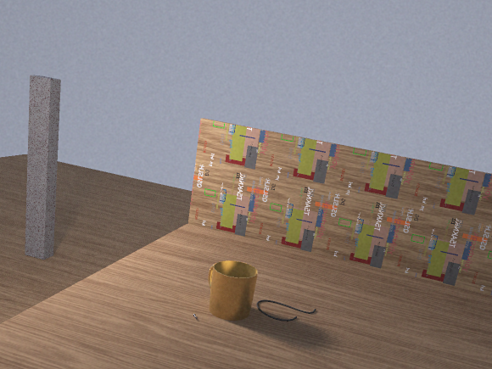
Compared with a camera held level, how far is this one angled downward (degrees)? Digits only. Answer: 12
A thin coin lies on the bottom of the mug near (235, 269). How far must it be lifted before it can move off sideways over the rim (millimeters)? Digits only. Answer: 99
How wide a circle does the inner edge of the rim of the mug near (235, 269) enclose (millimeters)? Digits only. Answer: 96
